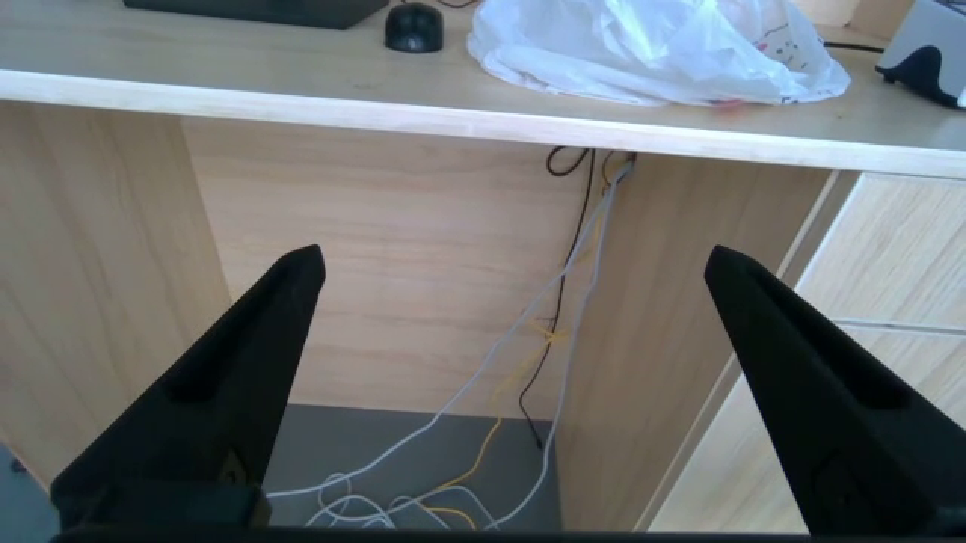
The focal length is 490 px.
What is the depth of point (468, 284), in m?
0.966
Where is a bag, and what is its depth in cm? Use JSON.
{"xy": [649, 44], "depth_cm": 28.4}
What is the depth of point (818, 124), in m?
0.335
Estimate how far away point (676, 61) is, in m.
0.283
